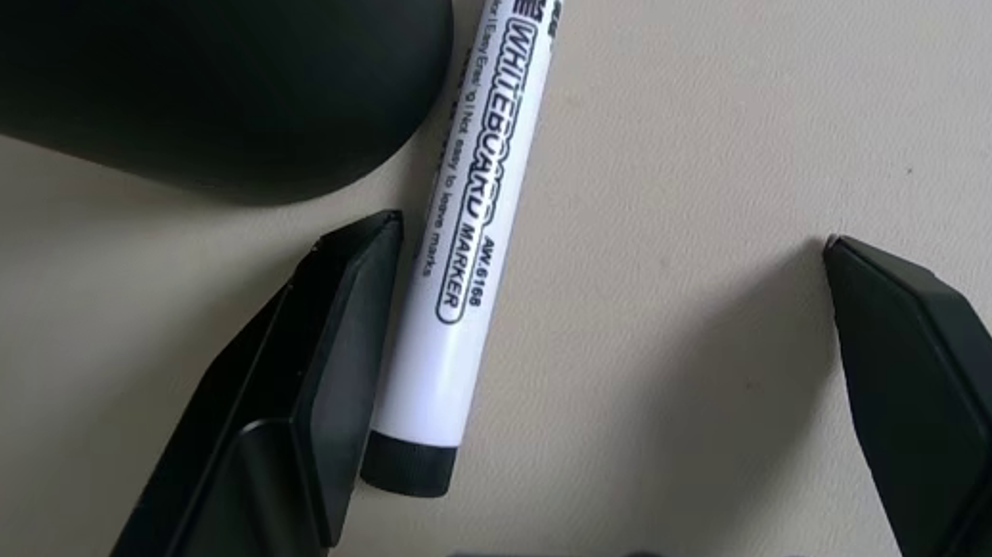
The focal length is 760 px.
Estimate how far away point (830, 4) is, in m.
0.140
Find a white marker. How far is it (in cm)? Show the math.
Position in the image: (473, 159)
Opposite edges: (445, 143), (525, 163)
Span in the image = √((525 - 445)² + (163 - 143)²) = 82 px
Real span ≈ 1.4 cm
Depth = focal length · real span / span in the image = 760 · 1.4 / 82 = 13.0 cm
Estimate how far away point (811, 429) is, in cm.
12.6
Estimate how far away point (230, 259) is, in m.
0.131
